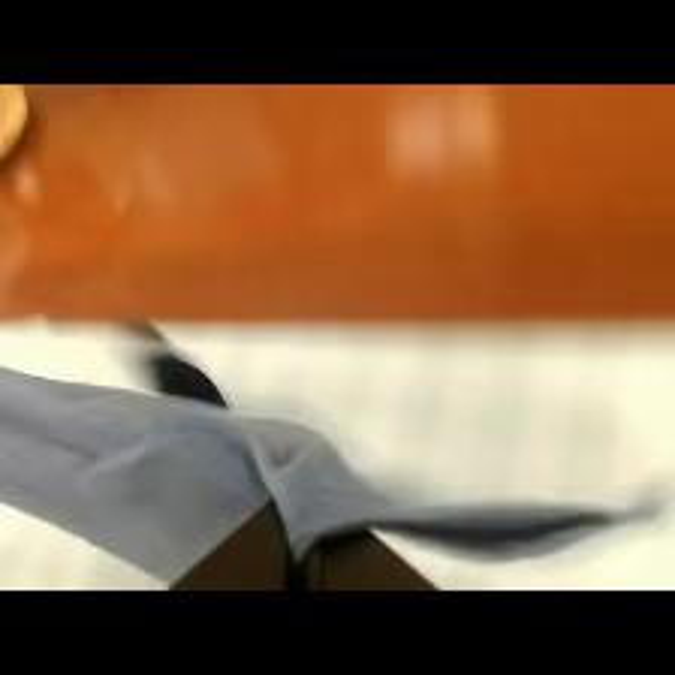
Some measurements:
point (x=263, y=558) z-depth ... 144mm
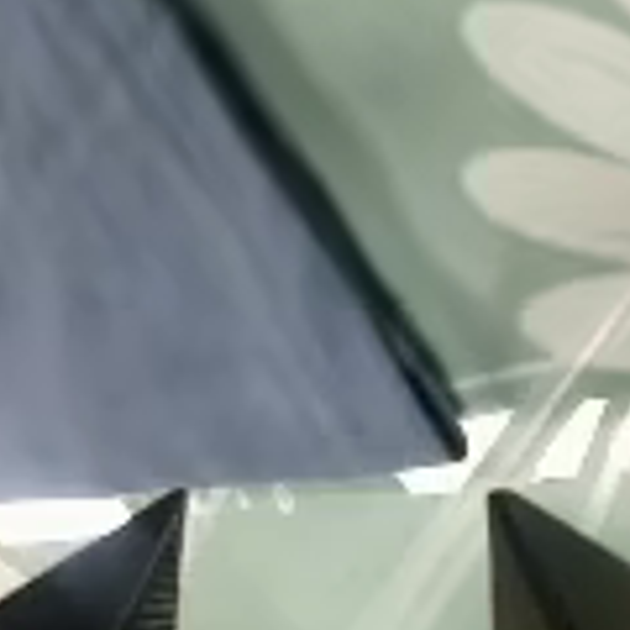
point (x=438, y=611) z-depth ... 247mm
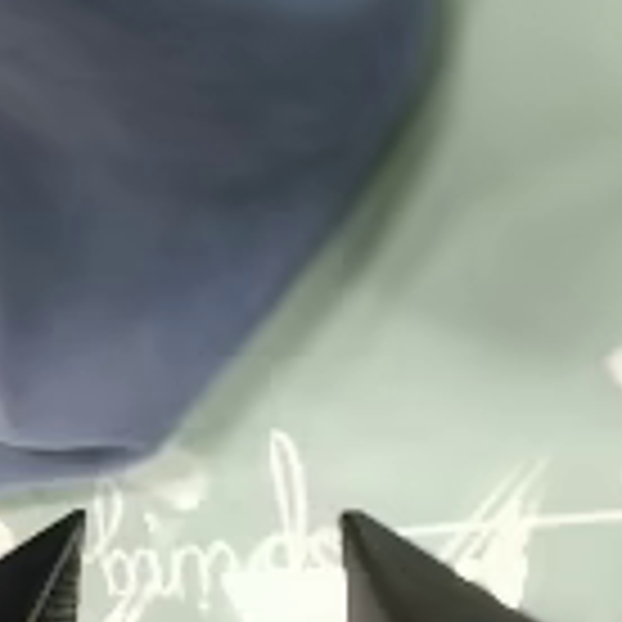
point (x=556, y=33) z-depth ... 165mm
